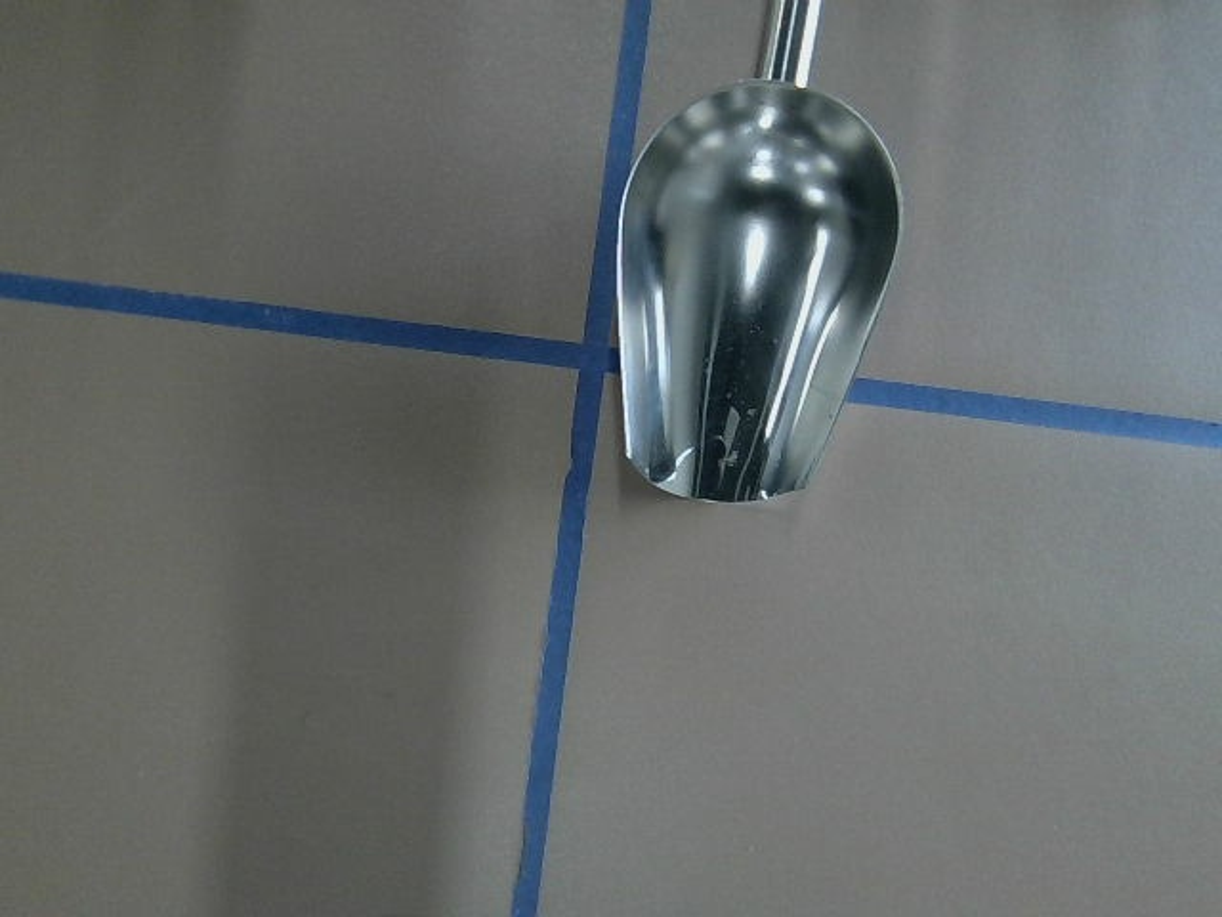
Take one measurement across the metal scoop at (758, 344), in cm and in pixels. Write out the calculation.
Physical span ≈ 17.0 cm
Endpoints: (758, 62), (758, 499)
Span in pixels = 499 − 62 = 437 px
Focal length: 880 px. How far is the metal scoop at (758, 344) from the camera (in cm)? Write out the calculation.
Depth = focal length × physical span ÷ span in pixels = 880 × 17.0 ÷ 437 = 34.2 cm
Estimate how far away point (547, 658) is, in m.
0.340
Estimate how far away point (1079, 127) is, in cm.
34.6
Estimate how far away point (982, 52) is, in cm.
34.5
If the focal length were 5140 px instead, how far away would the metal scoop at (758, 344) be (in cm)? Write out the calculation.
Depth = focal length × physical span ÷ span in pixels = 5140 × 17.0 ÷ 437 = 200.0 cm
